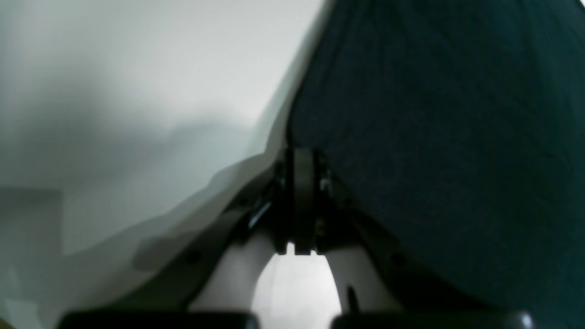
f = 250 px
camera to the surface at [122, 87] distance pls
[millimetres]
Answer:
I'd say 106 mm.
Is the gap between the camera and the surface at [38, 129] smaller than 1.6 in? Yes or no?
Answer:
No
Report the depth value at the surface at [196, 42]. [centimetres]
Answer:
11.6 cm or so.
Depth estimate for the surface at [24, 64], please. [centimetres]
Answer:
Maybe 9.6 cm.
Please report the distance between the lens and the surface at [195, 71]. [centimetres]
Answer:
It's 11.5 cm away.
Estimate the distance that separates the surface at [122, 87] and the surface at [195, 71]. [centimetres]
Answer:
Straight line: 3.1 cm.
